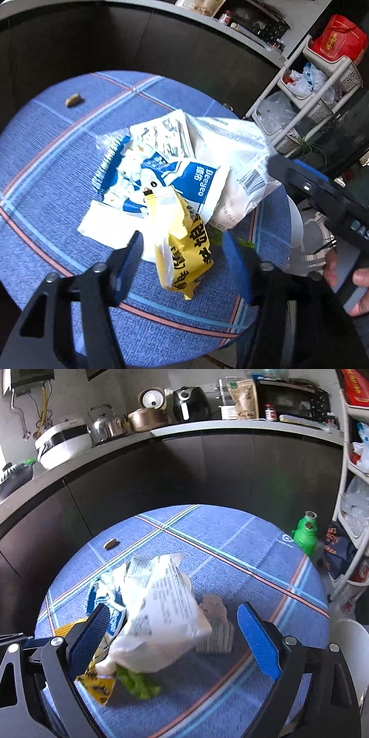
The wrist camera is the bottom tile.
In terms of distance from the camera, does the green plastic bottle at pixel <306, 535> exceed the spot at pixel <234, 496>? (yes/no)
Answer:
No
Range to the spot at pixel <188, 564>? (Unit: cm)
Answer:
About 31.4 cm
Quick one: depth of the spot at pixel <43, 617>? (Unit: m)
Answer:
About 0.263 m
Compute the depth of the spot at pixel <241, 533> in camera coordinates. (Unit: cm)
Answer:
About 35.2 cm
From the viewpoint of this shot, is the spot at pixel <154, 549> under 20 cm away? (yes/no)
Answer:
No
